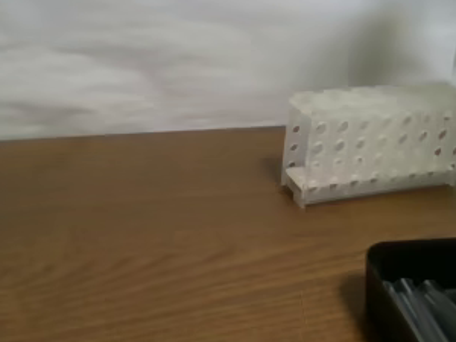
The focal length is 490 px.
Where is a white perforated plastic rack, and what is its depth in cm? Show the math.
Location: (376, 137)
Edge pixels: (376, 87), (386, 190)
Span in the image = sqrt((386 - 376)**2 + (190 - 87)**2) = 103 px
Physical span ~ 10.1 cm
Distance = focal length * physical span / span in the image = 490 * 10.1 / 103 = 48.0 cm
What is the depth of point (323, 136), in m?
0.453
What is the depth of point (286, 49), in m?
0.593
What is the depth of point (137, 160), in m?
0.568
